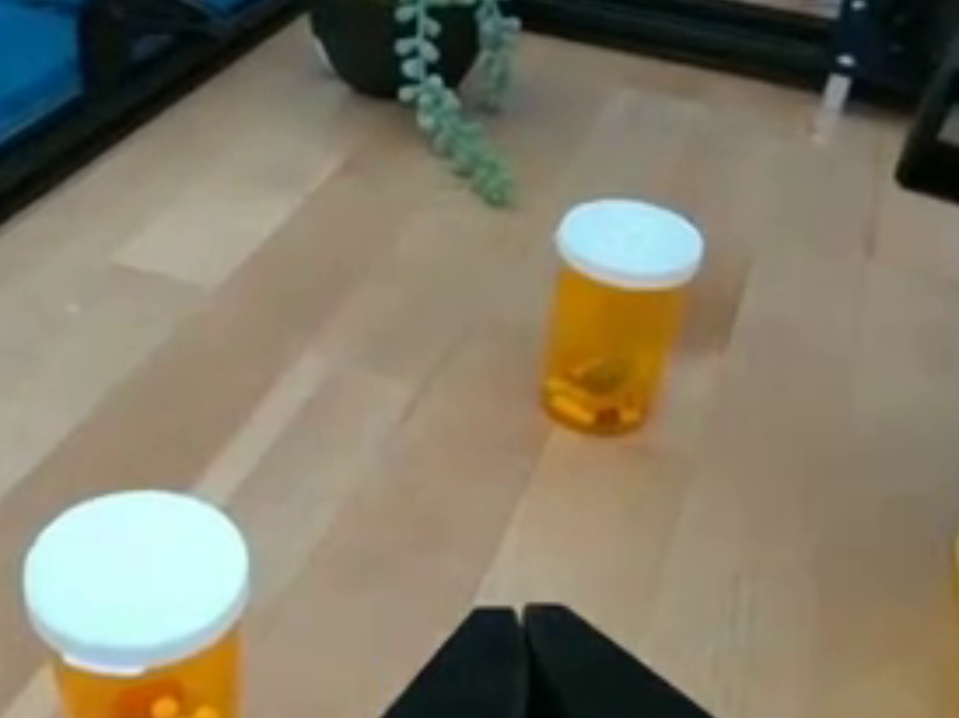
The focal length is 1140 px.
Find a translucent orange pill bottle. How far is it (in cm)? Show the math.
Position in the image: (134, 572)
Opposite edges: (54, 656), (236, 656)
Size in the image = 236 - 54 = 182 px
Physical size ≈ 3.8 cm
Distance from the camera = focal length × physical size / size in the image = 1140 × 3.8 / 182 = 23.8 cm
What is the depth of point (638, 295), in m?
0.35
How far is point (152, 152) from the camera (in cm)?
53.0
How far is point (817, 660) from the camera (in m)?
0.32
